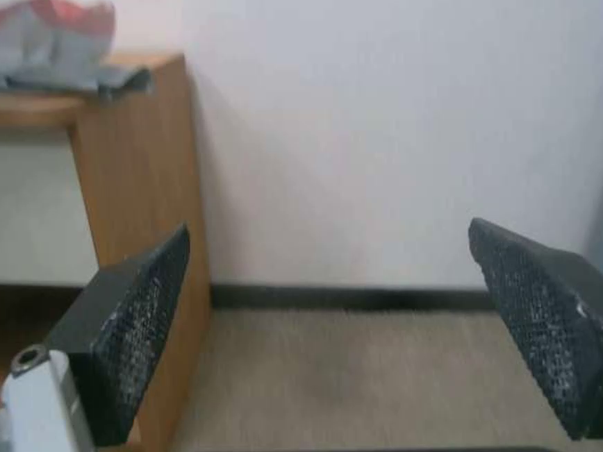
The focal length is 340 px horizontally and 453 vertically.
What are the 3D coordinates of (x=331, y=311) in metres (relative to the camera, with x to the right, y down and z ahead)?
(0.072, 0.155, 0.815)

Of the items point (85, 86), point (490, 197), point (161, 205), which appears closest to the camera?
point (85, 86)

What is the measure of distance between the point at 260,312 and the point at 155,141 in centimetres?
41.0

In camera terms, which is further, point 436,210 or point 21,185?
point 436,210

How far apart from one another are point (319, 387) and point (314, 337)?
0.339ft

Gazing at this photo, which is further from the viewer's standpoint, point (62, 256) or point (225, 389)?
point (225, 389)

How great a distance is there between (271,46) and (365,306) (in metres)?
0.49

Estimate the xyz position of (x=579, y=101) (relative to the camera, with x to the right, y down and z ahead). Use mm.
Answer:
(511, -171, 611)

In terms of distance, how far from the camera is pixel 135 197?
0.45 m

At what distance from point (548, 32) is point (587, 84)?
4.38 inches

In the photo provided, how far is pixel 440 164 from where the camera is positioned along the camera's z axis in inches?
26.38

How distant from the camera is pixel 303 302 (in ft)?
2.66

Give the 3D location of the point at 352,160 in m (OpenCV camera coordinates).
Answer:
(0.103, -0.101, 0.683)

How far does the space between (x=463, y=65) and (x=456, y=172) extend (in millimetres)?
157

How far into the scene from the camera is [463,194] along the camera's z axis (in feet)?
2.28

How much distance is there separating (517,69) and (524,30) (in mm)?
48

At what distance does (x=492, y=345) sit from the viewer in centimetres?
75.8

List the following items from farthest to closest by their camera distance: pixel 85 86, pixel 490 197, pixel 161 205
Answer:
1. pixel 490 197
2. pixel 161 205
3. pixel 85 86

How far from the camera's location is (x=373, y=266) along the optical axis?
2.525 feet

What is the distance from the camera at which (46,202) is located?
0.37 metres

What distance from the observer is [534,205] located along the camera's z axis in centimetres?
70.7

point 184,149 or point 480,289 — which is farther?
point 480,289

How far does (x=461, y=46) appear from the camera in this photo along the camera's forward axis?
58.3 centimetres
